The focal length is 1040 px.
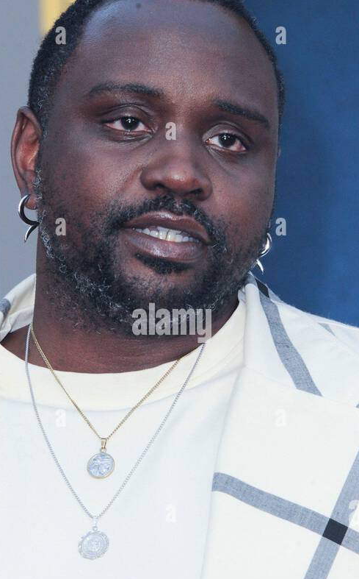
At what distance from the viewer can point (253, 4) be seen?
3.65 m

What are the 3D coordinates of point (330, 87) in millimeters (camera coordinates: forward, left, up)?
(3661, -523, 694)

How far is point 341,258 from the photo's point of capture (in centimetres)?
366

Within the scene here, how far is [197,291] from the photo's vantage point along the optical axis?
6.37 feet

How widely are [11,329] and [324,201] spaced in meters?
1.67

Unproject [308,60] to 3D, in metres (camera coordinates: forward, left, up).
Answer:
(3.66, -0.45, 0.79)

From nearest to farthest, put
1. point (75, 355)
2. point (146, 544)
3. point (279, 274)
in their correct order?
point (146, 544) < point (75, 355) < point (279, 274)

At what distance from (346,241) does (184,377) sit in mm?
1768

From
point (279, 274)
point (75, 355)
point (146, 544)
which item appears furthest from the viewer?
point (279, 274)

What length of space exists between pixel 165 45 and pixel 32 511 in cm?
89

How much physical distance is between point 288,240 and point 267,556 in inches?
80.7

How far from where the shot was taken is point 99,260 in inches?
76.5

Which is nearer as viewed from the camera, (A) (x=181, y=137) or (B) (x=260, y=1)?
(A) (x=181, y=137)

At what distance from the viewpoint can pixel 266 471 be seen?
179cm

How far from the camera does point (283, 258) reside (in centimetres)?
364

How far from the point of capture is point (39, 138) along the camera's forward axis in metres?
2.20

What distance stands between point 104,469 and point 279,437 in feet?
1.06

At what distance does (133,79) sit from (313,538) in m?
0.89

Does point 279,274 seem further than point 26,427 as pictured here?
Yes

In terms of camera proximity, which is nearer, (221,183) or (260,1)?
(221,183)

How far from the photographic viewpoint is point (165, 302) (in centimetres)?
194

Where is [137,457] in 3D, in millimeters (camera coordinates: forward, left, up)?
(1889, 77, -307)

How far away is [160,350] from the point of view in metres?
2.04
